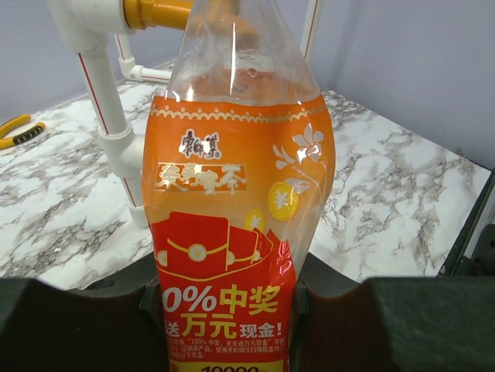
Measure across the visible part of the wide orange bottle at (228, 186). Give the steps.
Actual size ~ 5.3 cm
Edge pixels: (142, 186), (331, 186)
Apparent size = 331 - 142 = 189 px
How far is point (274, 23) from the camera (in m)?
0.09
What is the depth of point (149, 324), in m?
0.07
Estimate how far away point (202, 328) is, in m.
0.08
